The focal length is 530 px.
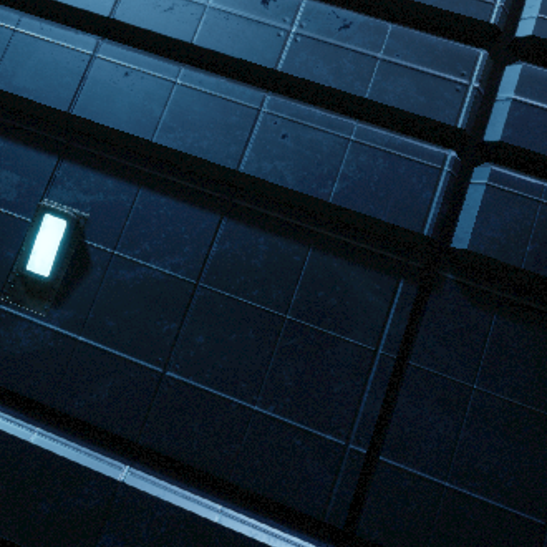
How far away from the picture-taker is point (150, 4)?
4298mm

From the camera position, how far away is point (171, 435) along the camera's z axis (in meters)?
4.16

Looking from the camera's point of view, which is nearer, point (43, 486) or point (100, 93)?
point (43, 486)

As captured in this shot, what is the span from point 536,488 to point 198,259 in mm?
3028

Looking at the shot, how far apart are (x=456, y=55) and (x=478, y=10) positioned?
17.5 inches

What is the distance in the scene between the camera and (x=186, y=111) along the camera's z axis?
4223mm

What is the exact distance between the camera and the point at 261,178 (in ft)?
13.8

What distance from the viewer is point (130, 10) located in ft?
14.0

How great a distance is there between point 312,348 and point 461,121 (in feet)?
7.06

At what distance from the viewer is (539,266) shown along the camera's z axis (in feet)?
14.1

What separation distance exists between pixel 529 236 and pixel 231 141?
7.83 ft

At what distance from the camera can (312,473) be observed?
13.8ft

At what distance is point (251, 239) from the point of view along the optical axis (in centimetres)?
437

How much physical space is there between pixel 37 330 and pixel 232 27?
9.87ft

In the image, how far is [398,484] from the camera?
4.26 meters

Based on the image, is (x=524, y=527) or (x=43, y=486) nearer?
(x=43, y=486)

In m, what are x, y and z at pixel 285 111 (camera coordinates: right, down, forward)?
(0.08, -1.33, 4.28)

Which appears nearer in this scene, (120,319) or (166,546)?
(166,546)

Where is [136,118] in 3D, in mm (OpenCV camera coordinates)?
(-1140, -1286, 4184)

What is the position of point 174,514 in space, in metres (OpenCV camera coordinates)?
(-0.74, 1.73, 3.90)

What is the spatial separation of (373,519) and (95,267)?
2.87 m
